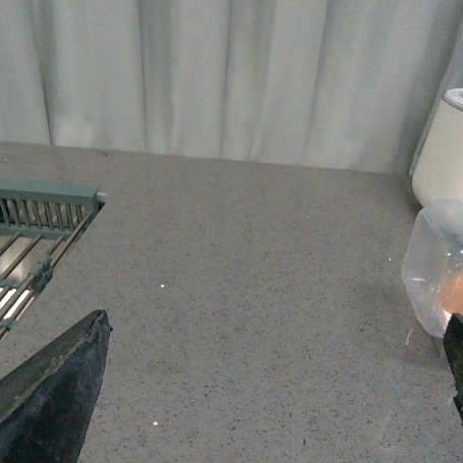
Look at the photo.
Laterally, the box at (451, 270) lies away from the gripper tips by 16.9 centimeters to the right.
The depth of the box at (451, 270) is 33.6 centimeters.
